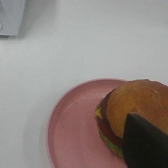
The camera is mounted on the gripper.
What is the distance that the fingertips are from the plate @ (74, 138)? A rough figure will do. 10 inches
